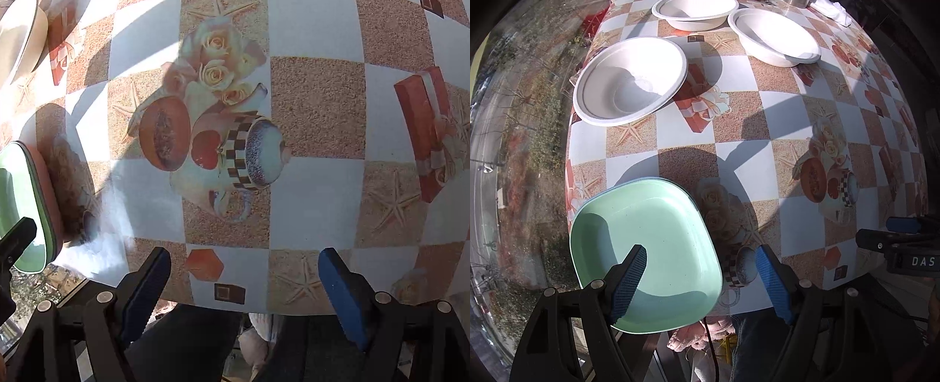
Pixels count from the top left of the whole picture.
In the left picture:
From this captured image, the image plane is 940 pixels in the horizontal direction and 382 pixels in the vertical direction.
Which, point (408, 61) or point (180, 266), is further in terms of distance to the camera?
point (180, 266)

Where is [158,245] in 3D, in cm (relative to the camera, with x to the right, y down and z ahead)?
(-6.7, 4.7, 19.2)

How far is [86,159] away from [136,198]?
2.64 inches

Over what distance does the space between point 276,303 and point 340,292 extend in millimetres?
118

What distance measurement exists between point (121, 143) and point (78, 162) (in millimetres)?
62

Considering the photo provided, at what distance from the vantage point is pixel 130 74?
16.1 cm

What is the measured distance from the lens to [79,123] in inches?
7.12

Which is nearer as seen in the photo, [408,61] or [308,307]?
[408,61]

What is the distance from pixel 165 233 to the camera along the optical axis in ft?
0.617

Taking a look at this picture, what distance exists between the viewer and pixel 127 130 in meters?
0.172

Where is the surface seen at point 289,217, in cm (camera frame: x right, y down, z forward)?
(3.9, 1.9, 16.4)

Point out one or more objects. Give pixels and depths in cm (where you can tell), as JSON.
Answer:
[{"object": "green plate", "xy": [17, 202]}, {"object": "patterned checkered tablecloth", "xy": [316, 101], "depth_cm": 14.2}]

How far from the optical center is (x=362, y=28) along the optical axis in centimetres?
11.9

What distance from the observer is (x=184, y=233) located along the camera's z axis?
184 millimetres

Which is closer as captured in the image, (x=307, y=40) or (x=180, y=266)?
(x=307, y=40)

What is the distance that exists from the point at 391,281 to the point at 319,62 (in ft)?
0.619

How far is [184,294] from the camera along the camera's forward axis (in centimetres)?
20.2

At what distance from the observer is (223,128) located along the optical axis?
6.23 inches
